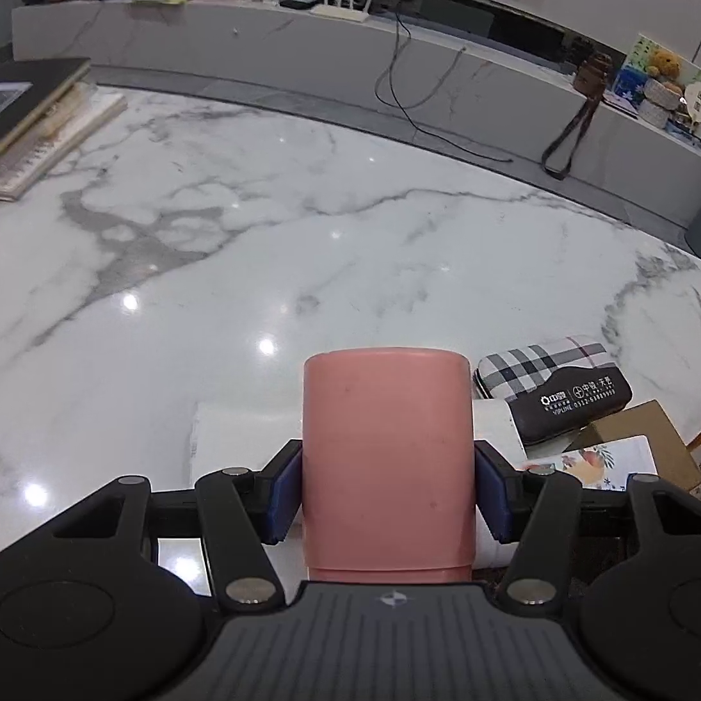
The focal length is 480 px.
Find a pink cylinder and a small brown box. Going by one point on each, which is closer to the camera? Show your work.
Pink cylinder: pixel (388, 484), depth ≈ 12.0 cm
Small brown box: pixel (644, 420), depth ≈ 23.2 cm
Compare the depths: 12.0 < 23.2
Closer: pink cylinder
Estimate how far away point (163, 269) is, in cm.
28.6
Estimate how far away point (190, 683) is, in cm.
4.0
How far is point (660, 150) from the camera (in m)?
1.401
